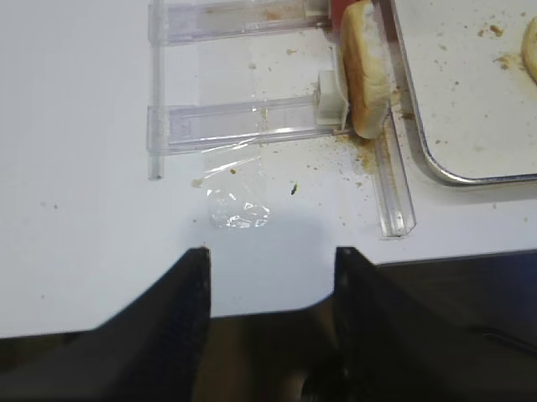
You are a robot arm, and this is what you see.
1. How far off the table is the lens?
About 286mm.
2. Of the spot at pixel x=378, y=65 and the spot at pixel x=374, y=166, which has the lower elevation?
The spot at pixel x=374, y=166.
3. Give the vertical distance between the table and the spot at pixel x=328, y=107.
About 28mm.
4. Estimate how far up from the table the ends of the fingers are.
About 163mm.
